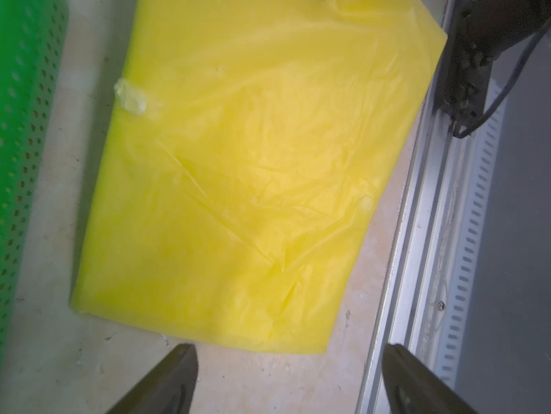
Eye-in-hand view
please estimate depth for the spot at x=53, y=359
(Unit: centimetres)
approximately 14.7 centimetres
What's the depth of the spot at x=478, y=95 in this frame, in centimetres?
approximately 27.1 centimetres
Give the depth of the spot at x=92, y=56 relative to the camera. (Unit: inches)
approximately 6.5 inches
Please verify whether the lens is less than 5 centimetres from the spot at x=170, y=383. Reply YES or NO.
NO
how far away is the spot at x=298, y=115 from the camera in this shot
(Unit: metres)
approximately 0.167 metres
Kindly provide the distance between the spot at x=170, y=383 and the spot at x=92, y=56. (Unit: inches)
approximately 7.7 inches
